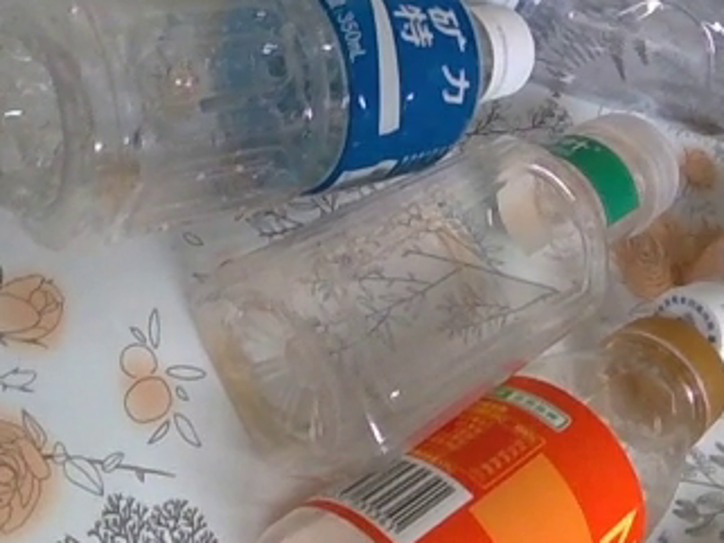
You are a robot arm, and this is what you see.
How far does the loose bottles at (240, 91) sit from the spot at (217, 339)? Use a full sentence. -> Taking depth into account, the spot at (217, 339) and the loose bottles at (240, 91) are 73 millimeters apart.
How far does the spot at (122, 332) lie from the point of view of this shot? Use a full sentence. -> The range from the camera to the spot at (122, 332) is 227 millimeters.
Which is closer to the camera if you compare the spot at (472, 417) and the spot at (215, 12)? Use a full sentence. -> Comparing the spot at (472, 417) with the spot at (215, 12), the nearer to the camera is the spot at (215, 12).
